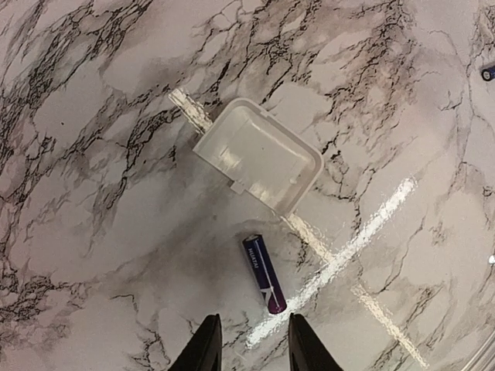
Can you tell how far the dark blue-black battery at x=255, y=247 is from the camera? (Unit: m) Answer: 0.126 m
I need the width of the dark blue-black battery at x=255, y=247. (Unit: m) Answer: 0.010 m
